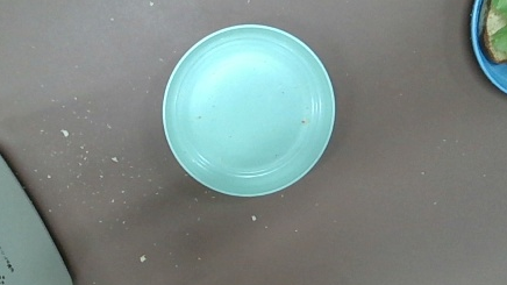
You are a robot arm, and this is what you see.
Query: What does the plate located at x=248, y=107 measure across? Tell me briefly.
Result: Just about 19.8 centimeters.
